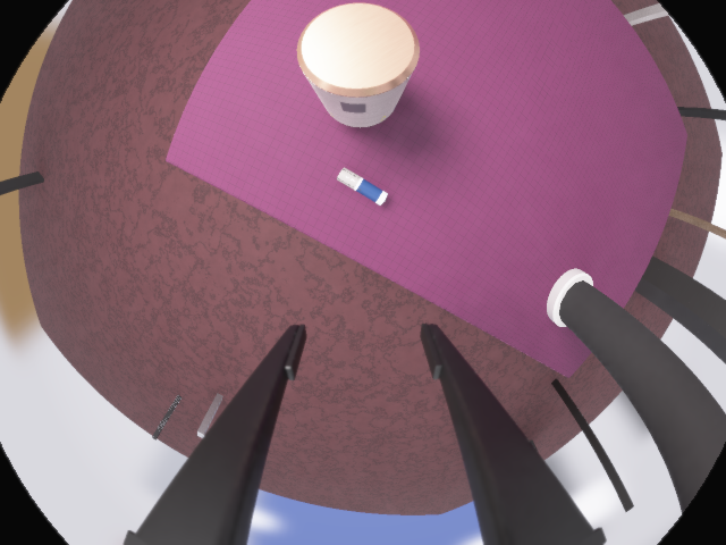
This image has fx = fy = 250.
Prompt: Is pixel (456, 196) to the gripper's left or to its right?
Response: Right.

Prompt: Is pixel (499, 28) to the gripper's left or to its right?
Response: Right.

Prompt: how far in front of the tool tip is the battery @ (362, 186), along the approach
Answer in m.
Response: Roughly 0.15 meters.

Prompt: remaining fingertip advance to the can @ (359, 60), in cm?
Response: Roughly 5 centimeters.

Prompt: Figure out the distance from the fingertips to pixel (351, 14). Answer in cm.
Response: Roughly 18 centimeters.

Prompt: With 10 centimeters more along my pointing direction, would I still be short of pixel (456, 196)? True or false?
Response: True.

